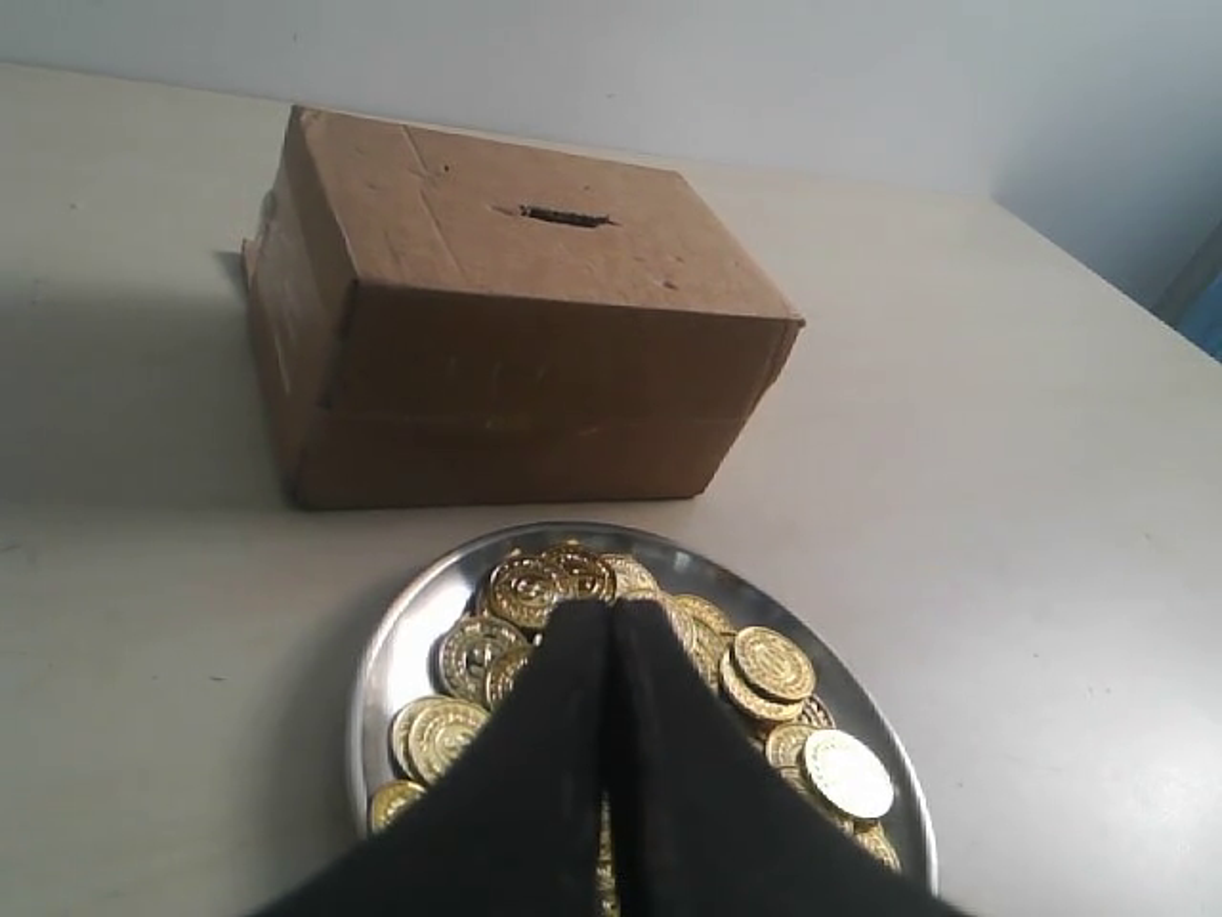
**Question:** How wide is the box, so I know how far to open the claw?
**Answer:** about 23.2 centimetres

**Question:** Estimate the distance between the camera and the plate.
**Answer:** about 31.2 centimetres

